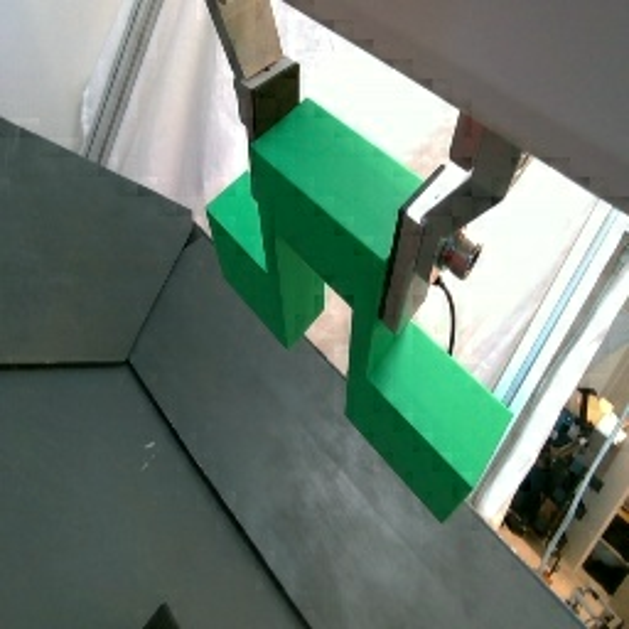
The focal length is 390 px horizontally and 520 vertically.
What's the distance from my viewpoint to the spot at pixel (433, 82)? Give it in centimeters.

6.6 centimeters

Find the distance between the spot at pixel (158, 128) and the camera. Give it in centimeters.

84.9 centimeters

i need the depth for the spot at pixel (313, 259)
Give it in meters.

0.134 meters

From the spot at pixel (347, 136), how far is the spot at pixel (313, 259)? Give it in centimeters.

3.4 centimeters

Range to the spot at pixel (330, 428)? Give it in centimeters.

49.4 centimeters

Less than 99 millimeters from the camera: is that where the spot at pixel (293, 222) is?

no

